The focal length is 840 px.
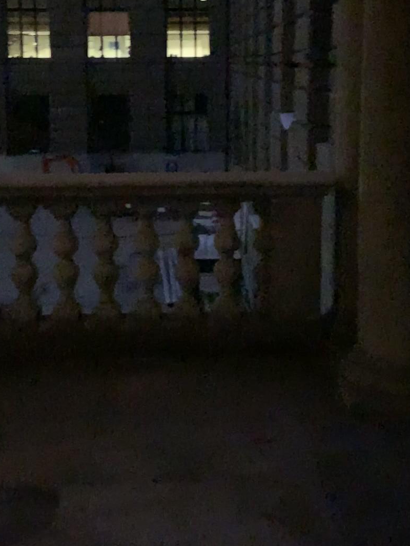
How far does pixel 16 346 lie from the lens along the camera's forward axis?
473cm

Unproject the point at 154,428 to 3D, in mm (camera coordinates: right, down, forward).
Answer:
(-225, 683, 3818)

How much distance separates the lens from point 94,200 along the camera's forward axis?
15.1ft

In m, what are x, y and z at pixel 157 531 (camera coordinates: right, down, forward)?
(-0.16, 0.89, 3.04)

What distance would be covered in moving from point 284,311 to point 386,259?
3.23ft

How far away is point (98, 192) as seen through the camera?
457 centimetres

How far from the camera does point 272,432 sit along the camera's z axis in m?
3.77

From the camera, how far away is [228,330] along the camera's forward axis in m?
4.73

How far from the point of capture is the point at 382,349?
3926 millimetres

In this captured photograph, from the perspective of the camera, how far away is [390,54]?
141 inches

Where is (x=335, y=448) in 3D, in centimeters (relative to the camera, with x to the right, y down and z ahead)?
(55, 73, 362)

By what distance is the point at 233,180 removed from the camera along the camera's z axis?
14.9ft

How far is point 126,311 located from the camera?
4.76m
